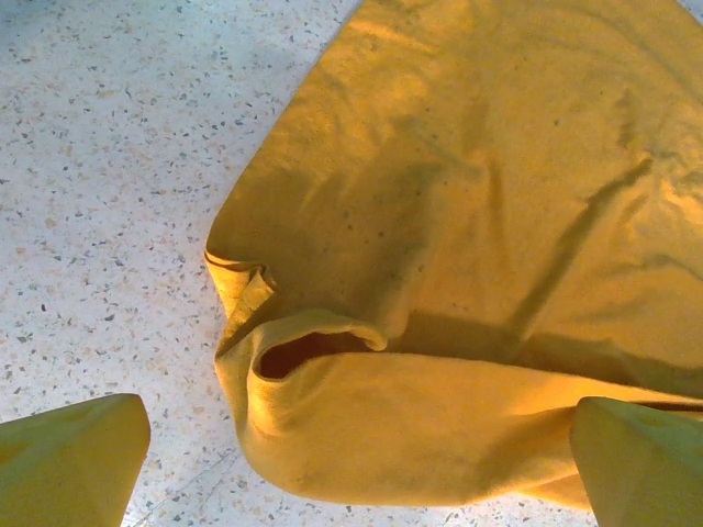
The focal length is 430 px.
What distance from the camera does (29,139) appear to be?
0.20m

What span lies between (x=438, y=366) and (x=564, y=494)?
0.10m

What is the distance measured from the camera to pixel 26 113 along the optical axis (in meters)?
0.20

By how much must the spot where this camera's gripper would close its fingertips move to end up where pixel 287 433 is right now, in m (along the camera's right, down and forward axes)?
(-0.026, 0.032, 0.074)

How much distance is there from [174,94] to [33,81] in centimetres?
6.5

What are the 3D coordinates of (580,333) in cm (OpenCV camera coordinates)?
(12.8, 3.9, 23.7)

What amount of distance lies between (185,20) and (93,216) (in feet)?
0.37

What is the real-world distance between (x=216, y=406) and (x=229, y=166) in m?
0.12

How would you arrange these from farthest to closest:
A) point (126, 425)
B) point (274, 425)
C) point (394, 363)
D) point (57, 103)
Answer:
1. point (57, 103)
2. point (394, 363)
3. point (274, 425)
4. point (126, 425)

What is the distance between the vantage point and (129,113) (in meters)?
0.21

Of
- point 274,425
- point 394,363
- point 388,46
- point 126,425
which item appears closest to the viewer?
point 126,425

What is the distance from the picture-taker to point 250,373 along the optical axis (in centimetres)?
16.2

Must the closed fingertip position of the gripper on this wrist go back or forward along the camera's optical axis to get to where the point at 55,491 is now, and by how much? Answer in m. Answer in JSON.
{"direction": "back", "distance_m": 0.025}

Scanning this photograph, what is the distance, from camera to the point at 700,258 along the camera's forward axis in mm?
257

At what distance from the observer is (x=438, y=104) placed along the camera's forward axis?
0.795 ft

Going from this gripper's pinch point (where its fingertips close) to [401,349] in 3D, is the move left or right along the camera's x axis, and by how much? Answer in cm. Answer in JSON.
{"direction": "right", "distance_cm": 2.4}

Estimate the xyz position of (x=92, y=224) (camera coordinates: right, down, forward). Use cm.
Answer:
(-12.2, -1.8, 20.1)

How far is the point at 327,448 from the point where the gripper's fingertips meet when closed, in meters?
0.09

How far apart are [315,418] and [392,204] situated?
115 millimetres

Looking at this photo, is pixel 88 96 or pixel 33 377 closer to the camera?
pixel 33 377

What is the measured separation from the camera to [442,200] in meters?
0.23

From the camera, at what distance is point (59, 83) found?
0.21 m

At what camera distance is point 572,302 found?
239 mm

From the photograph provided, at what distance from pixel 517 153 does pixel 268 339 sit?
0.583ft

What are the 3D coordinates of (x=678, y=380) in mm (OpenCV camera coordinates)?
(188, 68, 244)

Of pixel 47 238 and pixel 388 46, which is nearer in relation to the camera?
pixel 47 238

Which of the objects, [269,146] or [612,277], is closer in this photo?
[269,146]
